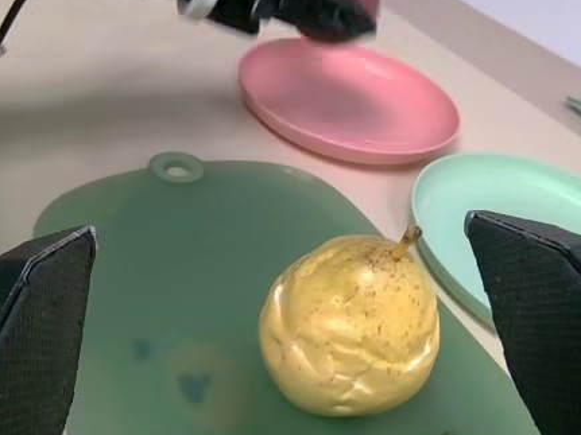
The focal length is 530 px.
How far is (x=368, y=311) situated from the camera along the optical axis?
0.20 metres

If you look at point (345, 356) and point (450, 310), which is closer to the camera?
point (345, 356)

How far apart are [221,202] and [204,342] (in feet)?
0.34

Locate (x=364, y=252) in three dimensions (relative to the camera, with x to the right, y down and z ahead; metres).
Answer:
(0.027, 0.013, 0.206)

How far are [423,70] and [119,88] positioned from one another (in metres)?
0.32

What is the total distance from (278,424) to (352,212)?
161mm

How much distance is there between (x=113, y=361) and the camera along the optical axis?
0.23m

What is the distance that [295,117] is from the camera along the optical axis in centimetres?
42.9

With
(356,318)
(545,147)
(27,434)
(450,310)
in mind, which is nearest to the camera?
(27,434)

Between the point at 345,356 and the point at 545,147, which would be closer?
the point at 345,356

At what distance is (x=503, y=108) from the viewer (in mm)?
540

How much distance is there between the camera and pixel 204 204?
32.6 cm

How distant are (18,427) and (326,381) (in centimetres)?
15.4

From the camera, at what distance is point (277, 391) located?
0.794 feet

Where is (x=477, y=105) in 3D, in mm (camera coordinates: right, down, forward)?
(178, -108, 533)

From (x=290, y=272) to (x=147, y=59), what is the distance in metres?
0.31

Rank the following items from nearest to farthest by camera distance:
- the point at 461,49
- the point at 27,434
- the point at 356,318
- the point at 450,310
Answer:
the point at 27,434, the point at 356,318, the point at 450,310, the point at 461,49

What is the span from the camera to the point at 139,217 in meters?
0.30

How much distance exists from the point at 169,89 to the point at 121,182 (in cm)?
13.3

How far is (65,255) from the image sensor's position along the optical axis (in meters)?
0.08

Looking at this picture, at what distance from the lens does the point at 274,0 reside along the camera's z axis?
0.30 meters

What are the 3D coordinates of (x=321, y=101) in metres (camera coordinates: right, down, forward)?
(0.026, -0.100, 0.463)

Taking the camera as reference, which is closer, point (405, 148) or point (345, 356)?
point (345, 356)
